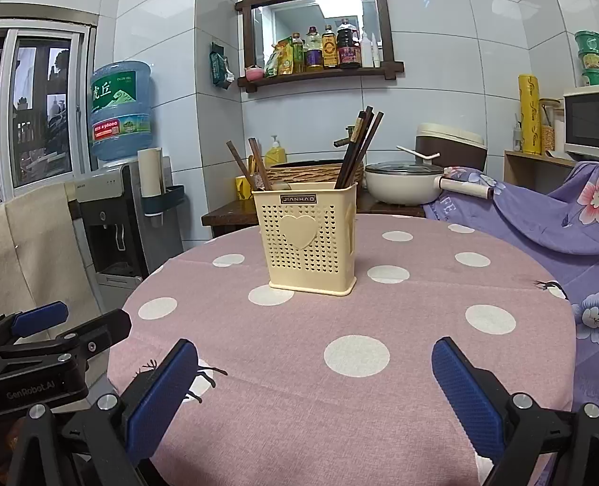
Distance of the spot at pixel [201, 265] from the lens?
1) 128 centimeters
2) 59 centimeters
2

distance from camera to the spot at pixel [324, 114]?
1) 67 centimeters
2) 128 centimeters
2

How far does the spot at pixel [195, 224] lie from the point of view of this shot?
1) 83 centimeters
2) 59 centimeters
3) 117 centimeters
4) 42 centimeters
3

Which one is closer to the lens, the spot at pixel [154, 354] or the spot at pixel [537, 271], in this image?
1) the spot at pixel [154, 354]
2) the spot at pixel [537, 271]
1

